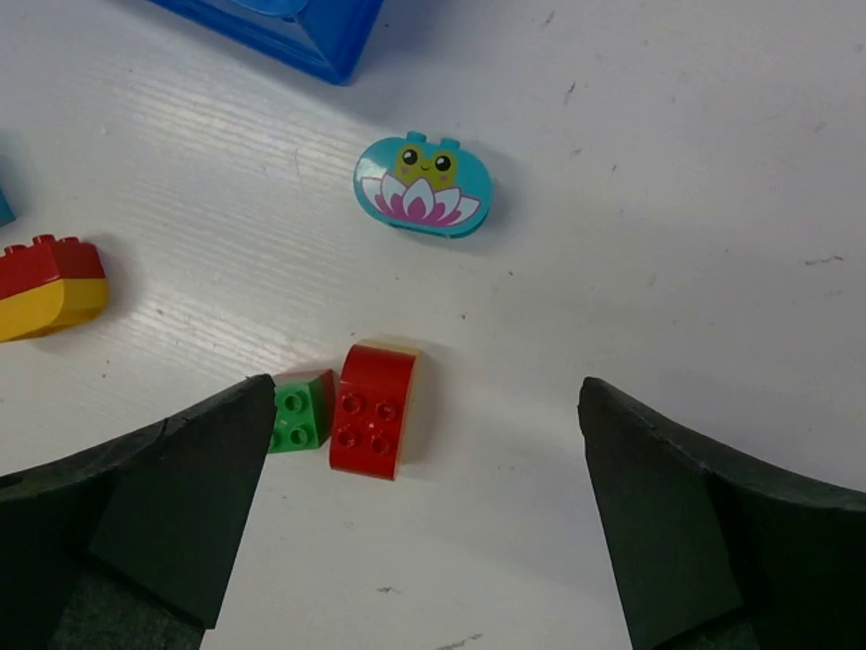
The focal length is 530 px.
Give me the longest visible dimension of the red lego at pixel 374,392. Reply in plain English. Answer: I'd guess 0.061 m.
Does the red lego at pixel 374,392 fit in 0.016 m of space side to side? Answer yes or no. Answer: no
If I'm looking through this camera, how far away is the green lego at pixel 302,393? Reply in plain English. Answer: It's roughly 0.244 m from the lens.
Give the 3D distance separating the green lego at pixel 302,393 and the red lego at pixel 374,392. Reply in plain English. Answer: My estimate is 0.033 m.
